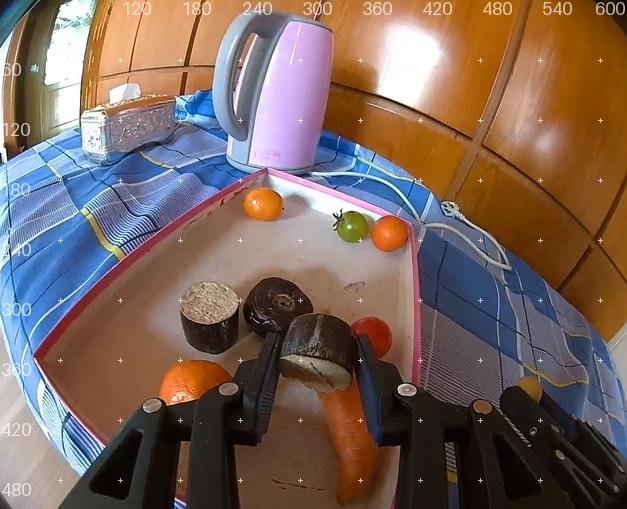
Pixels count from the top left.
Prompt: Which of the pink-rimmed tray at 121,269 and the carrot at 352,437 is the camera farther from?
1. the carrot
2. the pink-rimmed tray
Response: 2.

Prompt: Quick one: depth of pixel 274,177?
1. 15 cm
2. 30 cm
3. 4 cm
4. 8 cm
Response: 2.

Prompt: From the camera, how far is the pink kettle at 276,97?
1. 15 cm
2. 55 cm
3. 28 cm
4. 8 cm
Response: 3.

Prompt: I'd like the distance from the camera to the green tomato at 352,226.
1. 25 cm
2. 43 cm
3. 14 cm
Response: 1.

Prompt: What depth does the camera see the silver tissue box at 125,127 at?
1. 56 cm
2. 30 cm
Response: 2.

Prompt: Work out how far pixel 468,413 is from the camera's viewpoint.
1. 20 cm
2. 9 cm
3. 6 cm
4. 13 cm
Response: 3.

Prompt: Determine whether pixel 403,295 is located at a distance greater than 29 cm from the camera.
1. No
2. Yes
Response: 1.

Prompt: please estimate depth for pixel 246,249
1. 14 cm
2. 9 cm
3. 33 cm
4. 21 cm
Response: 4.

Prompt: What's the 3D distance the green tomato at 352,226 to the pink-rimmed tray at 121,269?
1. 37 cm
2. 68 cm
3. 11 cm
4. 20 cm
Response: 4.

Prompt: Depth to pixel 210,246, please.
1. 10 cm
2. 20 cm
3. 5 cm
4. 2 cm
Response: 2.

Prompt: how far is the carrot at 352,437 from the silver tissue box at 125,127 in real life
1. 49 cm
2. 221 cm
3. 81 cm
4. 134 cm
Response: 1.

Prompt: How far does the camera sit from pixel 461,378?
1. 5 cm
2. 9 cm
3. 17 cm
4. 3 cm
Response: 3.

